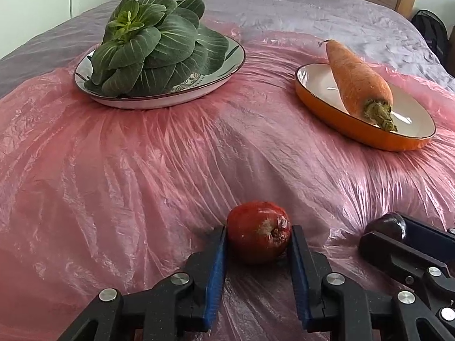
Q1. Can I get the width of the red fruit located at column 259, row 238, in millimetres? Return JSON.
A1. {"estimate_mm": 29}

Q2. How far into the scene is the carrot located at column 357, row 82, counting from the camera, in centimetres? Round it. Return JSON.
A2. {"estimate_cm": 20}

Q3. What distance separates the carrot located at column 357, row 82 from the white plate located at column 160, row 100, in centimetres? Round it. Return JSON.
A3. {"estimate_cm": 17}

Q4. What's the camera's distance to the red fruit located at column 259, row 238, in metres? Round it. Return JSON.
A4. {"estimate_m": 0.10}

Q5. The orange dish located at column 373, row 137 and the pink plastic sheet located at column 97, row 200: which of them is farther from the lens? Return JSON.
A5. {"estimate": "orange dish"}

